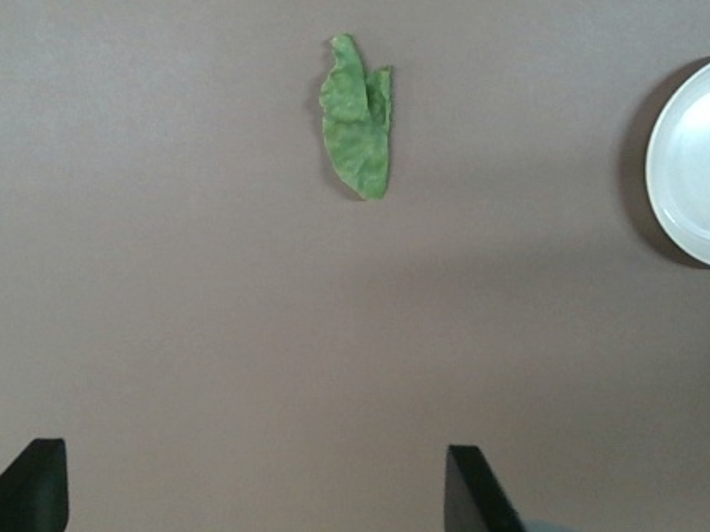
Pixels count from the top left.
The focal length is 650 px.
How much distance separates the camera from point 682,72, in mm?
About 599 mm.
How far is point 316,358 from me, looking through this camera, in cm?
About 62.4 cm.
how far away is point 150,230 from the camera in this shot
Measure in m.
About 0.584 m.
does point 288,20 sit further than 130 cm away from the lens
Nope.
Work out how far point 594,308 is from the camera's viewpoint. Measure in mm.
About 639 mm.
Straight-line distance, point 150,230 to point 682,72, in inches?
About 19.9 in.
